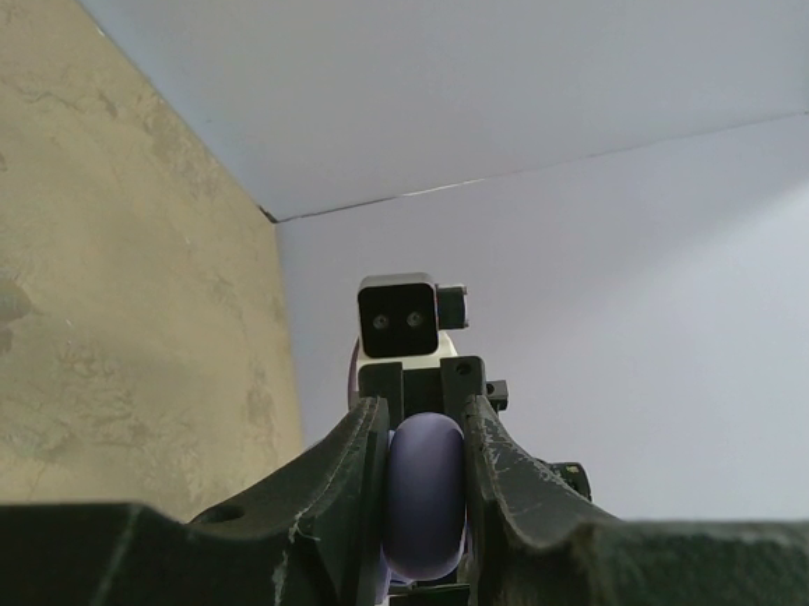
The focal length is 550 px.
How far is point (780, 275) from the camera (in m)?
0.851
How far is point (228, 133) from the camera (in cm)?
65.3
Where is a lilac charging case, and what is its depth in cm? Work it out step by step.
Location: (424, 493)
Opposite edges: (421, 579), (431, 412)
Size in pixels = √((431 - 421)² + (579 - 412)²) = 167 px
Actual size ≈ 3.9 cm
Depth = focal length · actual size / size in pixels = 550 · 3.9 / 167 = 12.8 cm
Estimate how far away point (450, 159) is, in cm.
82.2
